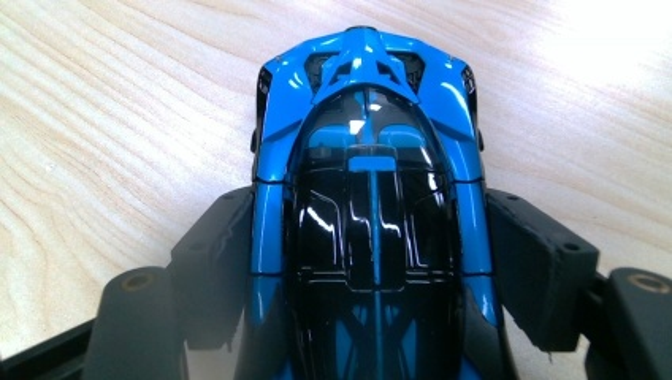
What is the depth value of the car near column 365, row 87? Roughly is fine. Reply in plain English. -> The camera is separated from the car near column 365, row 87 by 9 cm.
depth from camera for the surface at column 173, row 30
Roughly is fine. Reply in plain English. -> The surface at column 173, row 30 sits 15 cm from the camera.
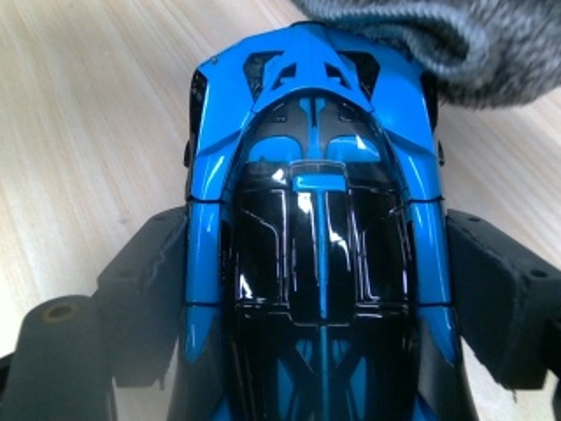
What is the depth value of the surface at column 95, row 30? Roughly is fine. Reply in plain English. -> The camera is separated from the surface at column 95, row 30 by 21 cm.
depth from camera for the cloth near column 470, row 42
Roughly is fine. Reply in plain English. -> The cloth near column 470, row 42 sits 9 cm from the camera.
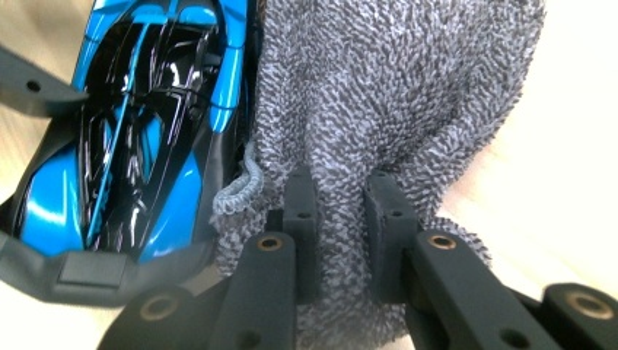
What is the depth value of the grey cloth near column 394, row 94? Roughly is fine. Reply in plain English. -> The camera is separated from the grey cloth near column 394, row 94 by 8 cm.
depth from camera for the surface at column 518, row 242
Roughly is fine. Reply in plain English. -> The surface at column 518, row 242 sits 12 cm from the camera.
